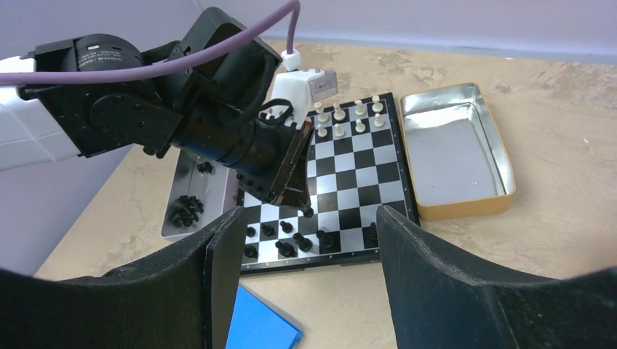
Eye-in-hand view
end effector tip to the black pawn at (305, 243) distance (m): 0.307
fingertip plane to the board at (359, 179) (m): 0.216
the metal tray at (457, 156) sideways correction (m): right by 0.211
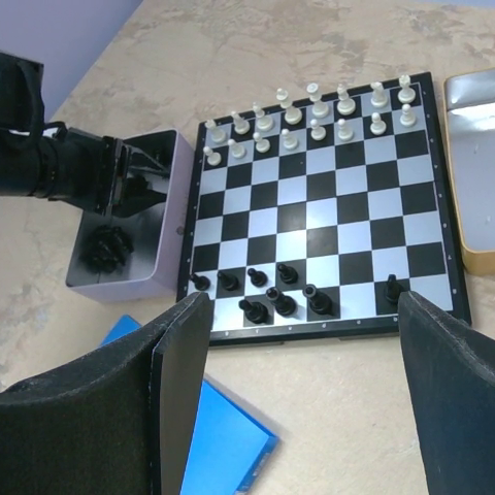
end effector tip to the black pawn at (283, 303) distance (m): 0.267
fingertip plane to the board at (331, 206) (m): 0.236
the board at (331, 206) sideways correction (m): right by 0.025
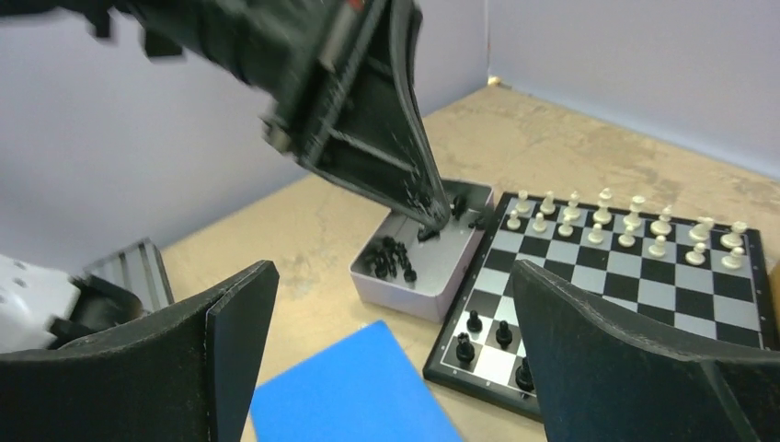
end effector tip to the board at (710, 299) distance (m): 0.384
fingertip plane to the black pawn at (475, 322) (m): 0.094
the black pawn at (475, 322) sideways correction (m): right by 0.079
